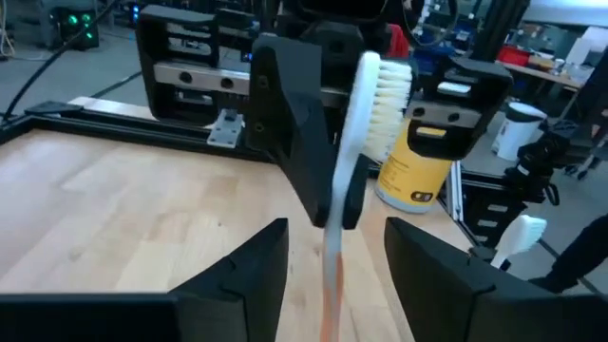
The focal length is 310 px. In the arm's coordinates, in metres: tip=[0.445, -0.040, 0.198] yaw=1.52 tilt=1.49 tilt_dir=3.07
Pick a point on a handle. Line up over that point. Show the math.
Handle: pixel (332, 276)
Spot straight below the gripper: (334, 227)
Offset right in the image ~ 0.002 m
Offset up in the image ~ -0.007 m
Image right, in the arm's axes = (cos(yaw), sin(yaw)) = (cos(1.52), sin(1.52)) = (0.051, 0.999)
Image up, in the arm's axes = (-sin(yaw), cos(yaw)) = (-0.999, 0.051)
Move = offset right * image right + offset up * image up = 0.002 * (0.051, 0.999) + (-0.007) * (-0.999, 0.051) = (0.007, 0.002) m
Goal = tip + move = (0.445, -0.040) + (0.007, 0.002) = (0.452, -0.038) m
Distance to move = sqrt(0.007**2 + 0.002**2) = 0.007 m
Lined up to begin with (within 0.02 m)? 0.007 < 0.02, so yes
